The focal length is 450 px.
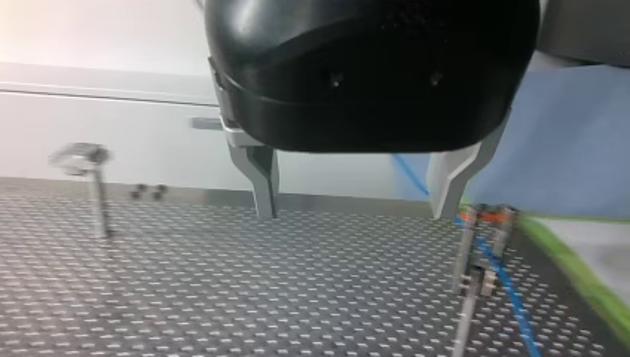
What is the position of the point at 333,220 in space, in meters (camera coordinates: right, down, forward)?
(0.019, 0.040, 0.630)

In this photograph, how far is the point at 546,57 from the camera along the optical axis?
125.2 cm

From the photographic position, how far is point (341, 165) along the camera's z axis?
112.9cm

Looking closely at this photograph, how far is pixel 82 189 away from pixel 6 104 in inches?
23.71

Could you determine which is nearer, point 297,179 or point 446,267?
point 446,267

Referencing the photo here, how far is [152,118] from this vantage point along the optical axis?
109.3 cm

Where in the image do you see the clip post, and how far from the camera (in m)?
(470, 258), 0.293 m

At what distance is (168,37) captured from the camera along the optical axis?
3.979ft

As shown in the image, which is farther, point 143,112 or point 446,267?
point 143,112

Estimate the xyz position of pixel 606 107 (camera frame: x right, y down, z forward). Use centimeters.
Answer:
(64.0, -18.9, 101.0)

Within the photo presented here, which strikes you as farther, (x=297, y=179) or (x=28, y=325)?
(x=297, y=179)

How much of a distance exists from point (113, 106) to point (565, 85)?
42.13 inches

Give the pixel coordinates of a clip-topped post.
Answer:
(485,219)

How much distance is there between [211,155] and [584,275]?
2.804ft

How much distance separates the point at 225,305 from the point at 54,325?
146 mm

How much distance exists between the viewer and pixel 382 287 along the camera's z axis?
0.489m

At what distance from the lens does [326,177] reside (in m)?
1.138

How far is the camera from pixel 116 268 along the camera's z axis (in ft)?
1.570

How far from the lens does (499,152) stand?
0.974m
